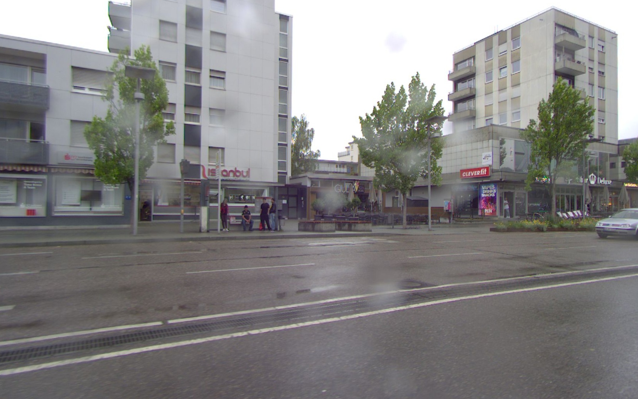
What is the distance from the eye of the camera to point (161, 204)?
26.7 m

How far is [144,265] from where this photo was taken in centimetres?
832

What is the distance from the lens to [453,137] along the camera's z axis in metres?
36.3

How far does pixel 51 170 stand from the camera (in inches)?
768

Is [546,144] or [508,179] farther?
[508,179]

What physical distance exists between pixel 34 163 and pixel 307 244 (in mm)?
15749

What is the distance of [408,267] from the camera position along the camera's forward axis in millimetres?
8393

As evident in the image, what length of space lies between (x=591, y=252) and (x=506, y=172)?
22670mm

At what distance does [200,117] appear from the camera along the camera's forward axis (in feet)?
91.7

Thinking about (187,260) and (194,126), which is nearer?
(187,260)

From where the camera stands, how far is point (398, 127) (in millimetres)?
22490

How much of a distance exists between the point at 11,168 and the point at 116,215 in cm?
513

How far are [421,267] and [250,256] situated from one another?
4.32 metres

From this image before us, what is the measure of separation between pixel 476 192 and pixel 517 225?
14.0 m

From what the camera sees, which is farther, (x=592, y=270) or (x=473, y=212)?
(x=473, y=212)

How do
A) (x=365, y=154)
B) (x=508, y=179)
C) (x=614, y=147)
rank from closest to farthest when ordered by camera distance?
1. (x=365, y=154)
2. (x=508, y=179)
3. (x=614, y=147)

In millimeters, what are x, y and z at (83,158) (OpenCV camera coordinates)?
(-12425, -2099, 20170)

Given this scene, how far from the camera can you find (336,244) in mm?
12792

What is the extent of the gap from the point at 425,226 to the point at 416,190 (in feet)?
68.1

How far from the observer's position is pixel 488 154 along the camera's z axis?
32.9 m

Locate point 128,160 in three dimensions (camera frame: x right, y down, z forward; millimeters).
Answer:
(-8042, -1572, 16183)

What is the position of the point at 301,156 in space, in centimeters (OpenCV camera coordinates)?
(-351, -823, 7673)

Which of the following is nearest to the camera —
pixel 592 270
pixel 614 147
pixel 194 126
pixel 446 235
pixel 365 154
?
pixel 592 270
